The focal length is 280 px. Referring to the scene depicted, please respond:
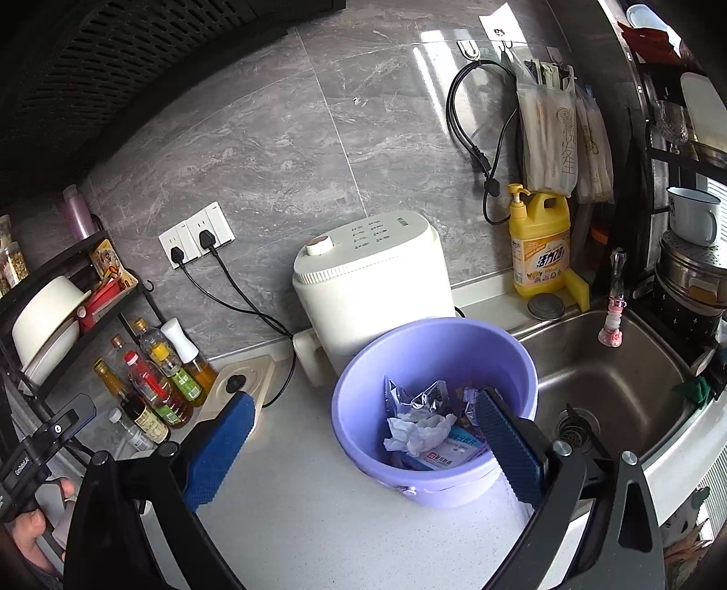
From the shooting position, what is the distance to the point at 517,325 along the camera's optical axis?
0.484m

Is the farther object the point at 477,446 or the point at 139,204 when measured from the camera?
the point at 139,204

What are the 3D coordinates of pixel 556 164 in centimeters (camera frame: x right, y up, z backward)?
(35.5, 27.1, -36.7)

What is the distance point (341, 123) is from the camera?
40.8 centimetres

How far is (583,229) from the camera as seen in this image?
46.4 centimetres

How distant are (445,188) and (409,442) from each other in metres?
0.438

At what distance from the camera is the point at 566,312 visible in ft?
1.482

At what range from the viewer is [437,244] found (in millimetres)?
325

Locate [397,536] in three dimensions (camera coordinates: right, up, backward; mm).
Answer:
(41, -272, -254)

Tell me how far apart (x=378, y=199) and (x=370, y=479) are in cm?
46.3

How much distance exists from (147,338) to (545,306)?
892 millimetres

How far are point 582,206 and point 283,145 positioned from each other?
62.7 centimetres

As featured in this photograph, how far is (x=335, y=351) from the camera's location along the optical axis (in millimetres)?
369

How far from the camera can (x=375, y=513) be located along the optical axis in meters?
0.290

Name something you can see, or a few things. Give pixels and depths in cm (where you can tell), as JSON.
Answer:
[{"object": "printed packet", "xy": [455, 452], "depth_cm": 24.2}, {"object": "silver foil wrapper", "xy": [423, 397], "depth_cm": 30.1}, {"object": "stainless steel sink", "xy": [614, 386]}]

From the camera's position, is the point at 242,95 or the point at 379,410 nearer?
the point at 379,410

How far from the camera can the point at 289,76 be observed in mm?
351

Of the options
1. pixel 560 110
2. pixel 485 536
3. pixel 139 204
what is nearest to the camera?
pixel 485 536
